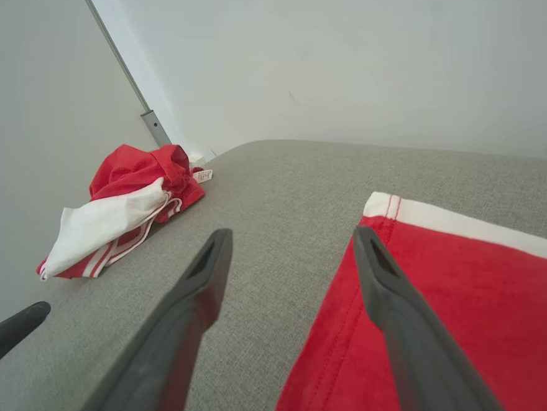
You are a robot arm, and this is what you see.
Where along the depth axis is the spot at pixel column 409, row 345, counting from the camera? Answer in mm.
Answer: 64
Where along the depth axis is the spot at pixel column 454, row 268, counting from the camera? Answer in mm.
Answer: 180
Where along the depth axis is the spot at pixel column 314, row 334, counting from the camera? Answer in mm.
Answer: 181
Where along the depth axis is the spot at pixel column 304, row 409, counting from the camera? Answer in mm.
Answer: 149
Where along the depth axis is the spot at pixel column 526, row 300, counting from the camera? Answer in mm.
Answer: 150
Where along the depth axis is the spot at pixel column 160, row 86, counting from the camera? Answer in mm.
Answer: 1051
